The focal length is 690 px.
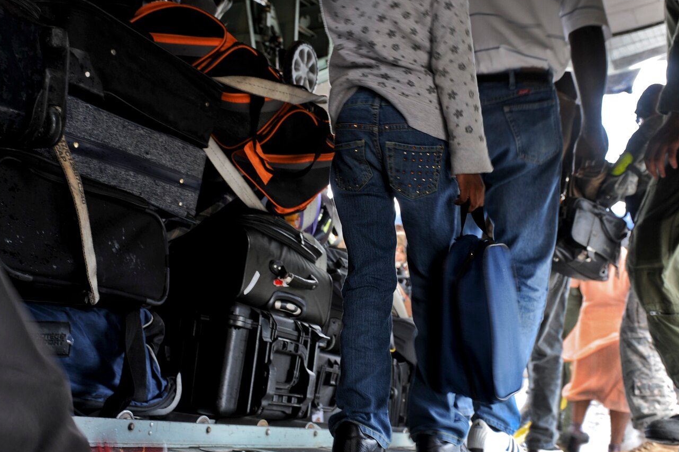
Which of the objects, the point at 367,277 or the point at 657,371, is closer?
the point at 367,277

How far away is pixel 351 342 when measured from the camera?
1.77 metres

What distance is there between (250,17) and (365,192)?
388 centimetres

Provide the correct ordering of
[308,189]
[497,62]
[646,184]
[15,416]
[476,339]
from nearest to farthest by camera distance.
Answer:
[15,416]
[476,339]
[497,62]
[308,189]
[646,184]

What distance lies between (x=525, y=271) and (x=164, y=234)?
3.64ft

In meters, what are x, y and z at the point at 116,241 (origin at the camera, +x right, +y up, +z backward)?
(-0.62, -0.04, -1.89)

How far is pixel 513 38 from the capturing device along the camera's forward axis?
2.19 m

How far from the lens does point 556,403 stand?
3.51 m

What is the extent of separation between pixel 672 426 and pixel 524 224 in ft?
2.57

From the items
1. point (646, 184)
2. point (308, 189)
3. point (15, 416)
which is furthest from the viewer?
point (646, 184)

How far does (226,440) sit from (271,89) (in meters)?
1.21

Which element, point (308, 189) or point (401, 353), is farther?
point (401, 353)

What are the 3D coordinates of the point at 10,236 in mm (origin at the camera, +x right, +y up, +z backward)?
(-776, -25, -1603)

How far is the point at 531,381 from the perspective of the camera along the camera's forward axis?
3607 millimetres

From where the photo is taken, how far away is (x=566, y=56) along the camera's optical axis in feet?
7.62

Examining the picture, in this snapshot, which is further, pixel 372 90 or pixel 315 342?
pixel 315 342

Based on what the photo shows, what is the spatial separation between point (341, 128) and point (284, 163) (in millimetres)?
721

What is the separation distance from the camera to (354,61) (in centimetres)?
182

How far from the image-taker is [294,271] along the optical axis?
256 centimetres

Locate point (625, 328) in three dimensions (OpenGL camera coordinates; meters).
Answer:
(1.36, -0.49, -3.33)

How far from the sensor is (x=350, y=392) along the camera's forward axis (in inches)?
68.0

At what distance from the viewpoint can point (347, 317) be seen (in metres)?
1.83

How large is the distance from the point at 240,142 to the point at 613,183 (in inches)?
70.2
